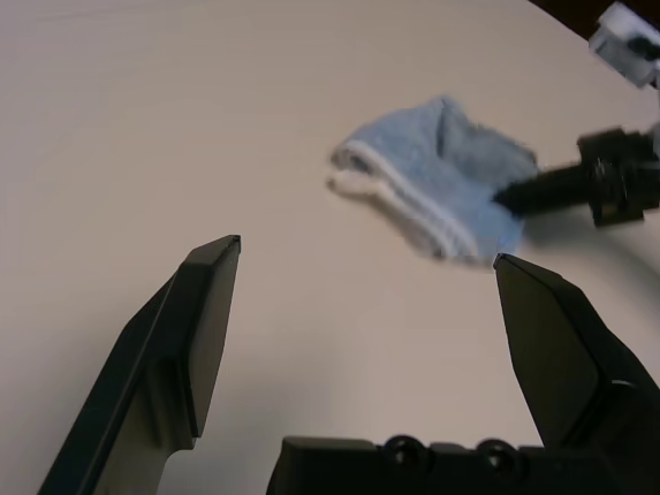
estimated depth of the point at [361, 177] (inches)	12
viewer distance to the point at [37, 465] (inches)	7
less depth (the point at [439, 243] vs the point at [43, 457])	point at [43, 457]
